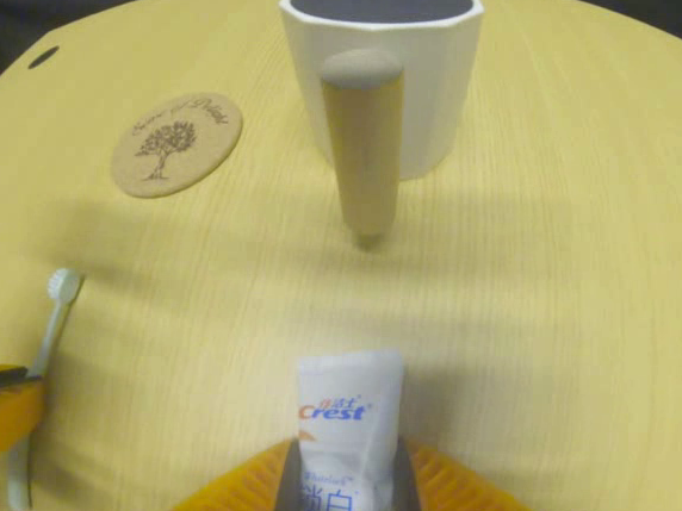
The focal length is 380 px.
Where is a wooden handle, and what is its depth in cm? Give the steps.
Location: (361, 145)
Endpoints: (330, 149), (400, 149)
Size in the image = 400 − 330 = 70 px
Physical size ≈ 2.0 cm
Distance = focal length × physical size ÷ size in the image = 380 × 2.0 ÷ 70 = 10.9 cm
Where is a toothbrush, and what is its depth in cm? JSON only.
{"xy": [63, 288], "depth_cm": 17.3}
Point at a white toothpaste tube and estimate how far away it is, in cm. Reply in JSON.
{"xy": [346, 437], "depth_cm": 12.0}
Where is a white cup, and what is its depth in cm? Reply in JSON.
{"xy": [380, 68], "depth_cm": 8.0}
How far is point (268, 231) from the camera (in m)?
0.178
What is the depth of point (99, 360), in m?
0.163
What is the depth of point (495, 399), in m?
0.140
